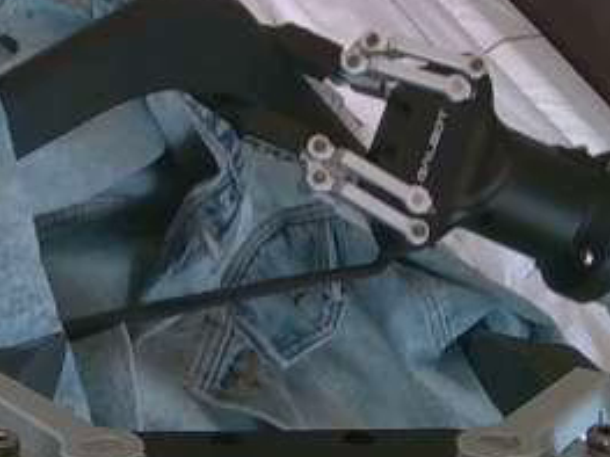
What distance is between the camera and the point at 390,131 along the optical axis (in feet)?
1.292

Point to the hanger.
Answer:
[154, 49]

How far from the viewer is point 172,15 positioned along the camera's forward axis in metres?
0.335

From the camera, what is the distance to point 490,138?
1.291 feet

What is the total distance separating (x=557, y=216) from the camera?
39.3cm

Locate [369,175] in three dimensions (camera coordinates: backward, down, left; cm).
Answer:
(-38.2, -2.3, -2.6)

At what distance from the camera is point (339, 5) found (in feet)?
3.226

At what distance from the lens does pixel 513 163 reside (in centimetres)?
39.3

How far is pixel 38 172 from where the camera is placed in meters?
0.350

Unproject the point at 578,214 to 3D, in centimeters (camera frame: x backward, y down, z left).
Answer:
(-39.3, -0.7, -11.3)

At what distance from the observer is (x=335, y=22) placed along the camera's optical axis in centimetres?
95.8
